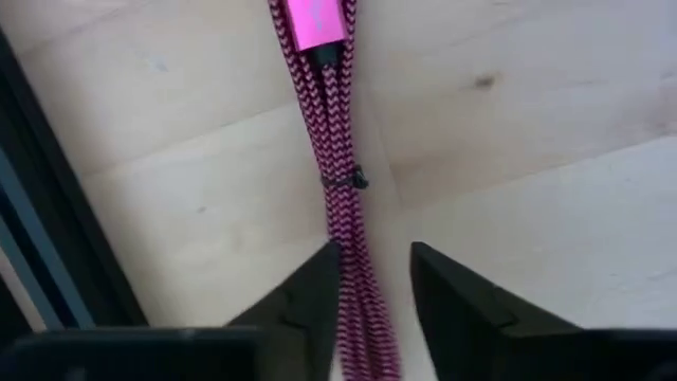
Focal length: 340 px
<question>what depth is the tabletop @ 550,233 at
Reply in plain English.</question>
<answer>The distance from the camera to the tabletop @ 550,233 is 10.7 cm.</answer>
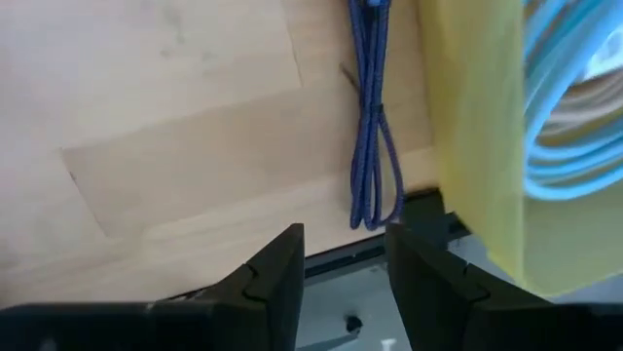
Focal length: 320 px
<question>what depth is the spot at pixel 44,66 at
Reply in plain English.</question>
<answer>The distance from the camera to the spot at pixel 44,66 is 12.4 cm.</answer>
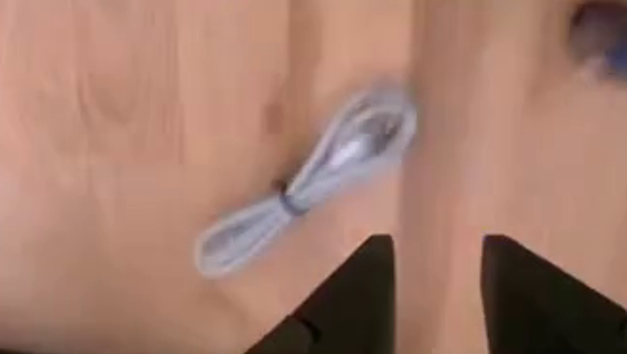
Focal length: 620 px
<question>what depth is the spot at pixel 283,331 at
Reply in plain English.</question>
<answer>The distance from the camera to the spot at pixel 283,331 is 7.2 cm.</answer>
